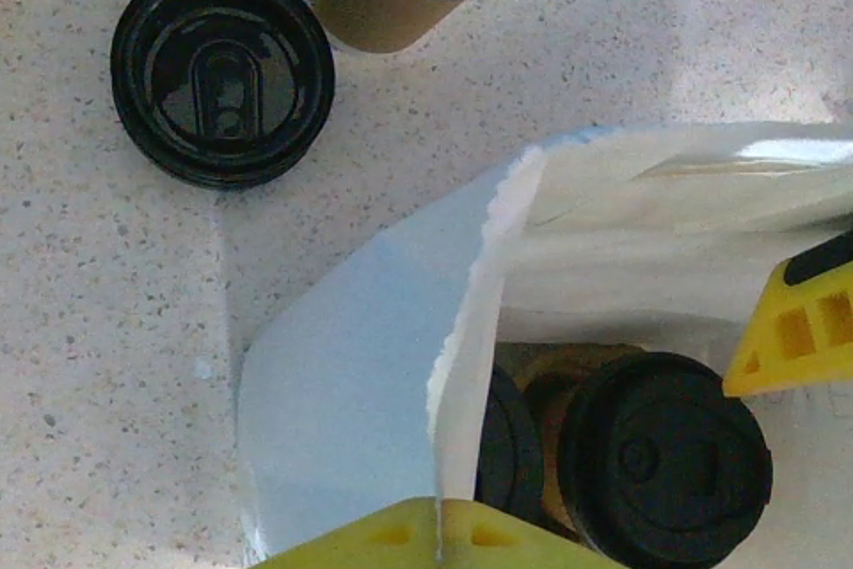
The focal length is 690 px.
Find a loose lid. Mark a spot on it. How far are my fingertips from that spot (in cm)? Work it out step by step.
Where the fingertips would meet: pixel (439, 539), depth ≈ 9.3 cm
Loose lid: pixel (223, 73), depth ≈ 30.1 cm
Ahead = object depth − fingertip depth = 30.1 − 9.3 = 20.8 cm
Right of the fingertips ≈ -9.2 cm
Down from the fingertips ≈ -12.6 cm
Total distance = √(ahead² + right² + down²) = √(20.8² + (-9.2)² + (-12.6)²) = 26.0 cm
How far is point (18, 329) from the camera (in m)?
0.286
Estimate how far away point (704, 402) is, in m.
0.261
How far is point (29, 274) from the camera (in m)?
0.290
